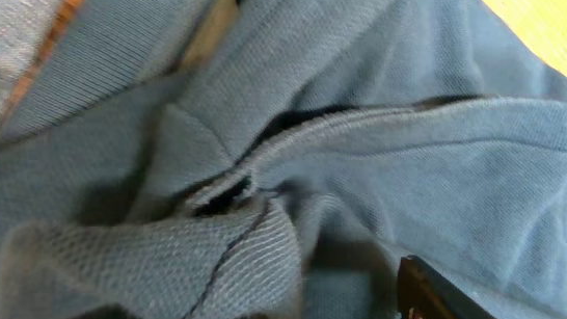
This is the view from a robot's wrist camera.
(1) Which side of the fingers is the cloth seen at 219,203 on, and how far over, in inches?
Solution: About 1 inch left, I think.
(2) What's the depth to the cloth seen at 219,203, in inches?
Solution: The camera is 4 inches from the cloth seen at 219,203.
